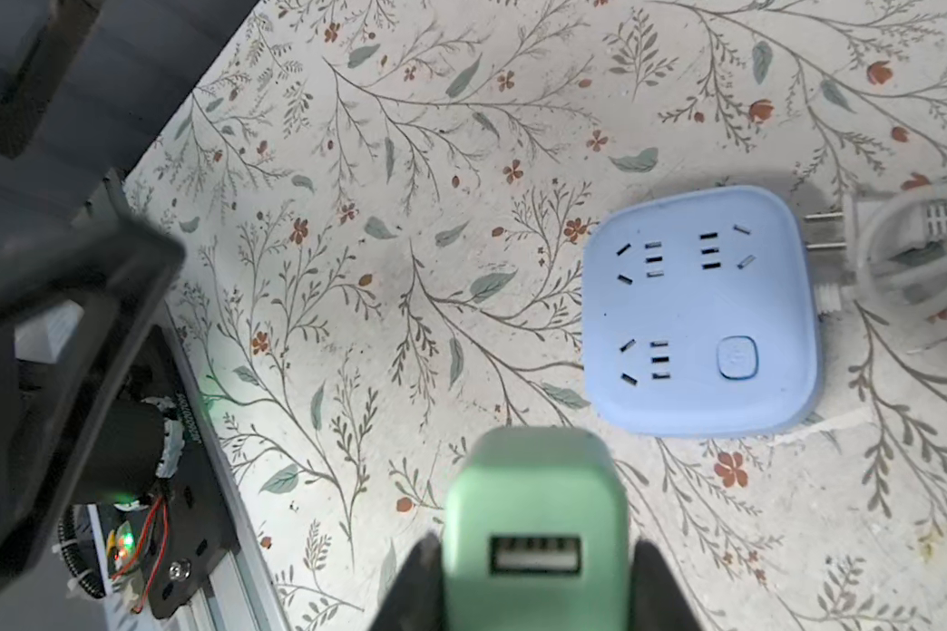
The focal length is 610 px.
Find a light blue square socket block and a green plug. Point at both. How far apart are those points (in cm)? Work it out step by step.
Light blue square socket block: at (703, 310), depth ≈ 25.7 cm
Green plug: at (535, 629), depth ≈ 8.0 cm
Gap across the image ≈ 7.2 cm
Depth gap = 25.7 - 8.0 = 17.7 cm
Straight-line distance = √(gap across the image² + depth gap²) = √(7.2² + 17.7²) = 19.1 cm
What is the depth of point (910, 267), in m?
0.251
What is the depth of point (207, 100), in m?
0.563
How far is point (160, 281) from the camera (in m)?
0.111
